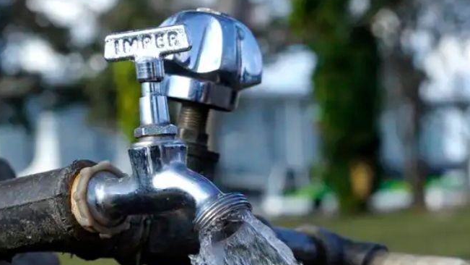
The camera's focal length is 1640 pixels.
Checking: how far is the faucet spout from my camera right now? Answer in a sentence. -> It's roughly 76.4cm from the lens.
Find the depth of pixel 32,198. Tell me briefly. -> Close to 79.9cm.
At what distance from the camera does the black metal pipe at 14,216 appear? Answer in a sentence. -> It's about 80.3cm away.
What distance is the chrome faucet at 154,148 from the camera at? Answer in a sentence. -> Its depth is about 76.5cm.
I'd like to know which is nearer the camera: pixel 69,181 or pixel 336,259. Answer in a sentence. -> I'd say pixel 69,181.
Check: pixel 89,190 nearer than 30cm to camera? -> Nope.
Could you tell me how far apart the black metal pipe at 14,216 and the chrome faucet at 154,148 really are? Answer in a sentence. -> I get 8.7cm.
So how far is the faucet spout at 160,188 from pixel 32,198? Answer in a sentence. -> It's about 7.4cm.
